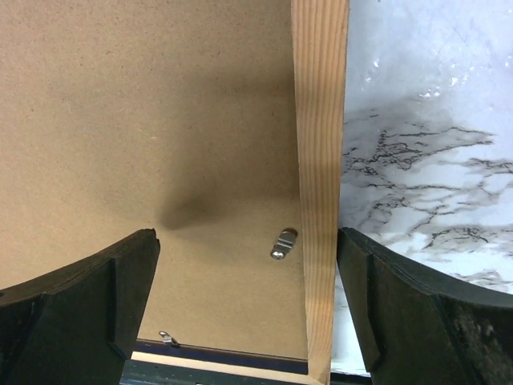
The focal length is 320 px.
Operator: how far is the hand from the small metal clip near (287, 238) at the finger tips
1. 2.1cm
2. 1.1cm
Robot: 1.
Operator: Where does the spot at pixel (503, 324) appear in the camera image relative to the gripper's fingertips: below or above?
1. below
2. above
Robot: 1.
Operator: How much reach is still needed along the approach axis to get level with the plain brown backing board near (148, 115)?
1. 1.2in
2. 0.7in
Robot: 1.
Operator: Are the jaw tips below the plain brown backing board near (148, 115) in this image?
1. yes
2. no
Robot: 1.
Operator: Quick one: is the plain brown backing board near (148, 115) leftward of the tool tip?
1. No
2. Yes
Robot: 2.
